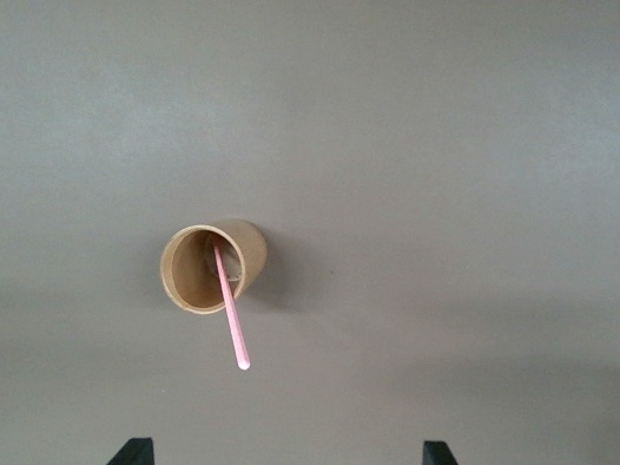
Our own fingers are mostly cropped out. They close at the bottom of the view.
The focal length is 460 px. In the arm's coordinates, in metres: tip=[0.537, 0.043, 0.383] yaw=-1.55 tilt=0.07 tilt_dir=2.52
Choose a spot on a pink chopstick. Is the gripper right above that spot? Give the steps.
Pink chopstick: pixel (243, 359)
Going straight down, the gripper lands at: (324, 280)
Offset right in the picture ≈ -0.062 m
Offset up in the picture ≈ -0.036 m
Picture right, in the arm's axes = (cos(yaw), sin(yaw)) = (cos(-1.55), sin(-1.55)) = (0.021, -1.000)
Picture up, in the arm's axes = (-sin(yaw), cos(yaw)) = (1.000, 0.021)
Move = offset right × picture right + offset up × picture up = -0.062 × (0.021, -1.000) + (-0.036) × (1.000, 0.021) = (-0.037, 0.061) m
Target = tip + move = (0.537, 0.043) + (-0.037, 0.061) = (0.500, 0.104) m
Distance to move = √((-0.037)² + 0.061²) = 0.071 m
Lined up (within 0.02 m)? 0.071 ≥ 0.02, so no
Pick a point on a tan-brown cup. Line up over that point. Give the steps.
Tan-brown cup: pixel (188, 270)
Going straight down, the gripper lands at: (324, 280)
Offset right in the picture ≈ -0.137 m
Offset up in the picture ≈ 0.023 m
Picture right, in the arm's axes = (cos(yaw), sin(yaw)) = (cos(-1.55), sin(-1.55)) = (0.021, -1.000)
Picture up, in the arm's axes = (-sin(yaw), cos(yaw)) = (1.000, 0.021)
Move = offset right × picture right + offset up × picture up = -0.137 × (0.021, -1.000) + 0.023 × (1.000, 0.021) = (0.020, 0.137) m
Target = tip + move = (0.537, 0.043) + (0.020, 0.137) = (0.557, 0.180) m
Distance to move = √(0.020² + 0.137²) = 0.138 m
Lined up before the move (within 0.02 m)? 0.138 ≥ 0.02, so no
